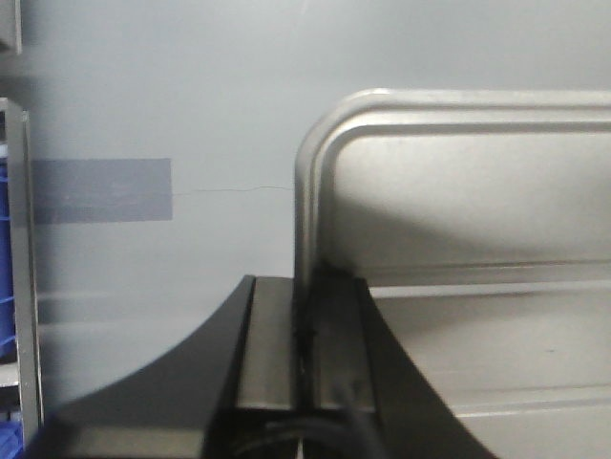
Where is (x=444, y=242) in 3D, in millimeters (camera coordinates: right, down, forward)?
(41, 9, 127)

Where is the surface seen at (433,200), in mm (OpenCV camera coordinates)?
(37, -2, 123)

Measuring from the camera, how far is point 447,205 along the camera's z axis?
0.12 meters

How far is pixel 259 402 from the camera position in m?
0.07

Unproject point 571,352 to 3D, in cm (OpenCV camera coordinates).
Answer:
(8.8, 4.6, 15.0)

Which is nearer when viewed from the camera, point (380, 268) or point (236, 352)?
point (236, 352)

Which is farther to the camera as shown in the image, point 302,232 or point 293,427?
point 302,232

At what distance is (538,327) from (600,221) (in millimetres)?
36

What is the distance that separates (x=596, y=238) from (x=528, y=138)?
0.126 ft

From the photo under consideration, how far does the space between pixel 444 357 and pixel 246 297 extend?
0.226ft

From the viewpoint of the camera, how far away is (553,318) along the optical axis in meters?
0.14

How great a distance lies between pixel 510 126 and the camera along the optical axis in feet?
0.40

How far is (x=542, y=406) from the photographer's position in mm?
154

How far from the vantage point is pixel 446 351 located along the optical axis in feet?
0.46

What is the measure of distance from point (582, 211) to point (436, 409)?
0.299 feet

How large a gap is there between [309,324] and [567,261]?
0.09m

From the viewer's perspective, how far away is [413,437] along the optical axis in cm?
6.2

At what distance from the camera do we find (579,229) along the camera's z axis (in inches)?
5.25

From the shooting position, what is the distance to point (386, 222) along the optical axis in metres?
0.12
